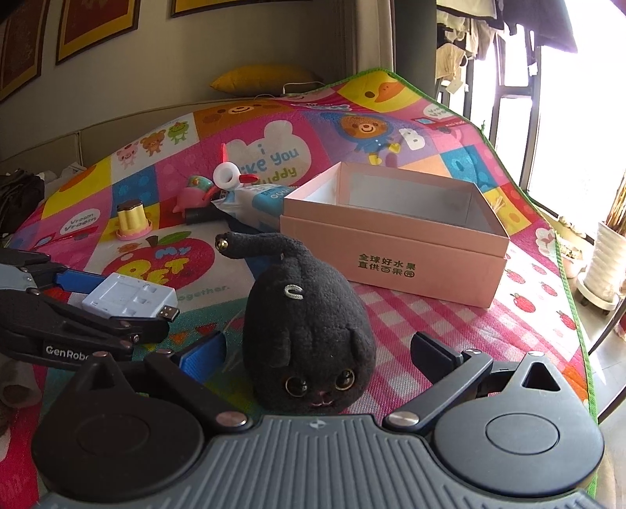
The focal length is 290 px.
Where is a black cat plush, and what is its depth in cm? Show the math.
Position in the image: (309, 329)
Edges: (242, 332), (363, 303)
Span in pixels = sqrt((363 - 242)^2 + (332 - 303)^2) = 124 px
Actual span ≈ 5.7 cm
Distance = focal length * actual span / span in pixels = 290 * 5.7 / 124 = 13.3 cm
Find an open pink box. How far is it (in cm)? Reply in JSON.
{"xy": [395, 243], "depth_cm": 23.3}
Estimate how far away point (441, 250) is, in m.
0.22
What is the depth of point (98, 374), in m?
0.07
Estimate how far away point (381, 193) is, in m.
0.41
